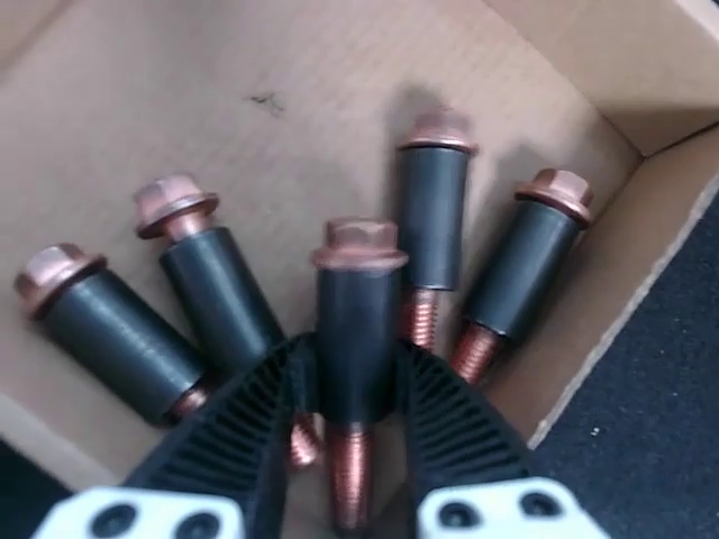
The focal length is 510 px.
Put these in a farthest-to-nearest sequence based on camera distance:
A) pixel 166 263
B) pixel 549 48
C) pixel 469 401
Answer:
1. pixel 549 48
2. pixel 166 263
3. pixel 469 401

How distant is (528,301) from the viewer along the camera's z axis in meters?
0.13

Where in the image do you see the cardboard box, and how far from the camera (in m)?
[203,101], 0.141 m

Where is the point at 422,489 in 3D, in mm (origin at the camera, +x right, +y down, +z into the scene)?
(8, 35, 81)

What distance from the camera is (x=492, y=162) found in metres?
0.15

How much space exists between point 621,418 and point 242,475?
12.3 cm

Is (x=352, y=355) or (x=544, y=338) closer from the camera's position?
(x=352, y=355)

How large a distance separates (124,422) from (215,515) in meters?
0.06

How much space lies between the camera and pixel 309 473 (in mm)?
139

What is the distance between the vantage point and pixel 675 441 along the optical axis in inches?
6.26

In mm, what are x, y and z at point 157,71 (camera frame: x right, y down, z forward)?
(-58, -55, 140)

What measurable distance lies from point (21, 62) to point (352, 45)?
87 millimetres

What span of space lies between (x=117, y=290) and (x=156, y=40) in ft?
0.23

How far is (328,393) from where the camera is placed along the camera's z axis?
0.381 ft

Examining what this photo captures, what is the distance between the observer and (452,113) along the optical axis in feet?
0.45

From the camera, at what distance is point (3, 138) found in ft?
0.43

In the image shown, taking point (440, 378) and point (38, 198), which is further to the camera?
point (38, 198)

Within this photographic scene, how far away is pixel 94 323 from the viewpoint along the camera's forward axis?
0.384 feet
